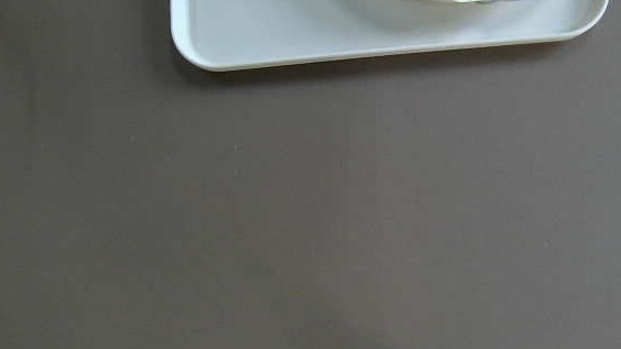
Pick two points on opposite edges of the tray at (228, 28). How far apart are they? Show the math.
Physical size ~ 29.4 cm
Edges: (172, 27), (590, 27)
Size in the image = 590 - 172 = 418 px
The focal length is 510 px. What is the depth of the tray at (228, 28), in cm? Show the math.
Depth = focal length * physical size / size in the image = 510 * 29.4 / 418 = 35.9 cm
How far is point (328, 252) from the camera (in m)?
0.357
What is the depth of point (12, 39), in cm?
38.6
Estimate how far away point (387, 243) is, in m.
0.355
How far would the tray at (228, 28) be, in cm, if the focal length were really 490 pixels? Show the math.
Depth = focal length * physical size / size in the image = 490 * 29.4 / 418 = 34.5 cm
